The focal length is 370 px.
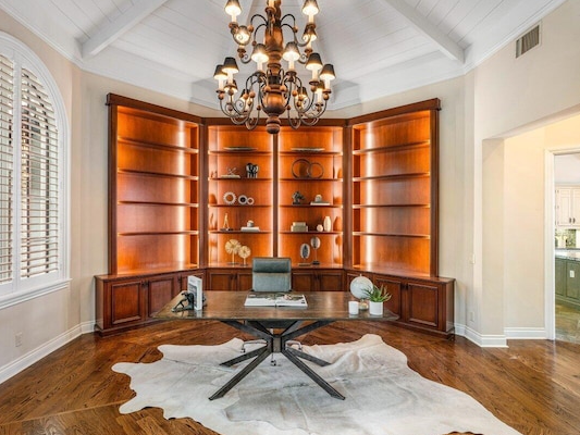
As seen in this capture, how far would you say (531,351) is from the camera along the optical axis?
399 centimetres

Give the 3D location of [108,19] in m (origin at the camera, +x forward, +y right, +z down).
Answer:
(3.87, -1.94, -2.11)

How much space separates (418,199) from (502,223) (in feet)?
3.41

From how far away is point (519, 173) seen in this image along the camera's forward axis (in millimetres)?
4395

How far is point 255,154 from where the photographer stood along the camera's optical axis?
555 cm

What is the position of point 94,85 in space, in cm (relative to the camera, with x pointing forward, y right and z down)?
(426, -230, -155)

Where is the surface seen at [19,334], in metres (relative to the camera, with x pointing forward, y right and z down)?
(3.25, -2.43, 1.05)

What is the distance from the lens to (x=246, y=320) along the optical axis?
2737 millimetres

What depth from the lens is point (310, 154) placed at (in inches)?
217

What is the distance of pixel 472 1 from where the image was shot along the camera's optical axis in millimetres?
3684

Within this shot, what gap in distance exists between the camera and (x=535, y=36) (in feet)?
11.1

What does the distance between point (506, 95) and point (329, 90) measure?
195 centimetres

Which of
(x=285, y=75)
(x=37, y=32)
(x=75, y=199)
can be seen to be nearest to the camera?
(x=285, y=75)

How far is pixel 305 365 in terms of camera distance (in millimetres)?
3030

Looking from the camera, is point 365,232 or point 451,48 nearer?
point 451,48

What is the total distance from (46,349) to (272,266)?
2373 mm

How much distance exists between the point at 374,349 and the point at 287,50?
2.97m

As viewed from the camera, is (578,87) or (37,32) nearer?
(578,87)

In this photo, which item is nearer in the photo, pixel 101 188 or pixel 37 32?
pixel 37 32

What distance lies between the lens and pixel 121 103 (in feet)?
14.3

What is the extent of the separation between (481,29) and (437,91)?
31.6 inches

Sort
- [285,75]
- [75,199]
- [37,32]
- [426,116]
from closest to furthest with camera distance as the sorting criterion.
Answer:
[285,75] < [37,32] < [75,199] < [426,116]

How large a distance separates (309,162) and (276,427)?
3784 millimetres
